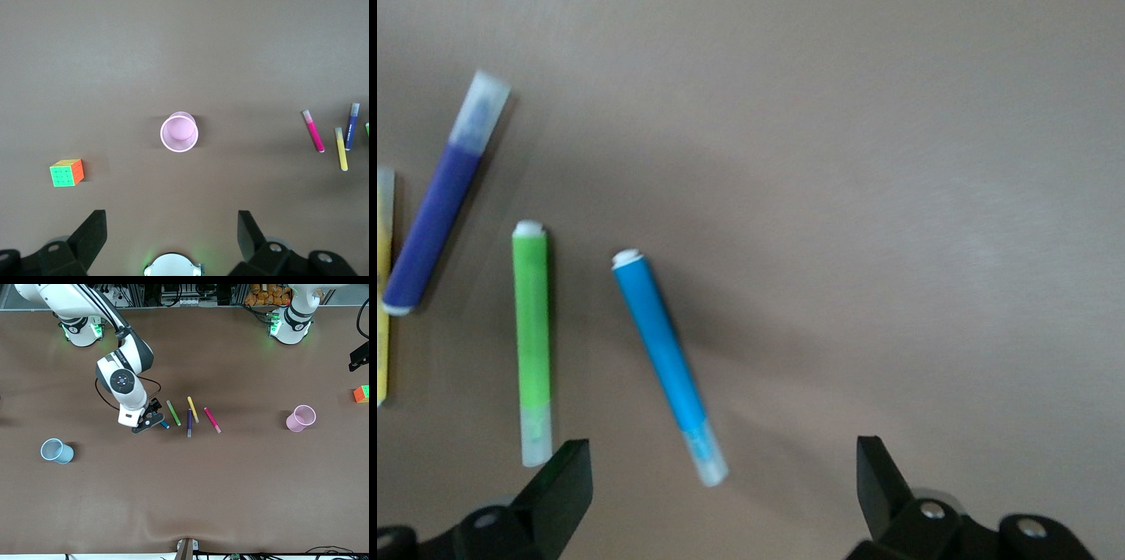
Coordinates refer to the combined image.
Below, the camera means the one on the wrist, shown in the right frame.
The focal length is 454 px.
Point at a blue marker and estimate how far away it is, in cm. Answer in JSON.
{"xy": [666, 363], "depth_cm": 22.7}
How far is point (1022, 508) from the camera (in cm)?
24.5
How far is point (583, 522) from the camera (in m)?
0.261
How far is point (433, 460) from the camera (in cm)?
25.9
